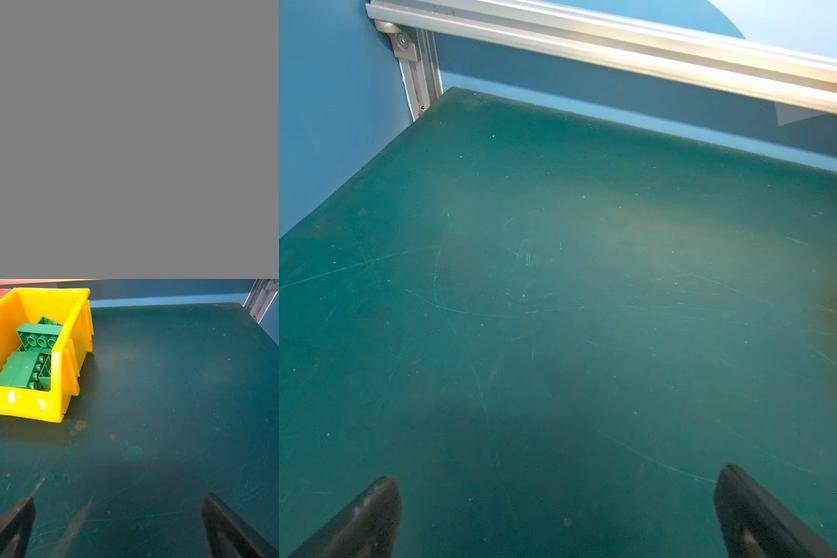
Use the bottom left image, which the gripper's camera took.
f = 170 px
Question: Next, the distance between the green legos at pixel <30, 358> and point <224, 362>. [centimeters] Number only.
Answer: 28.1

Question: depth from camera for the green legos at pixel <30, 358>
[centimeters] Number only.
Answer: 20.2

Question: What's the 3D distance point <76, 493> to point <122, 476>, in centimeters? Number only.
Answer: 4.5

Question: Estimate, in the real 3D scene, the distance from point <126, 494> to point <42, 496>. [centimeters] Number only.
Answer: 7.8

Question: i need the depth for point <224, 362>
[centimeters] Number only.
Answer: 28.3

Question: Point <245, 341> closer than 20 centimeters to the lens? Yes or no?
Answer: No

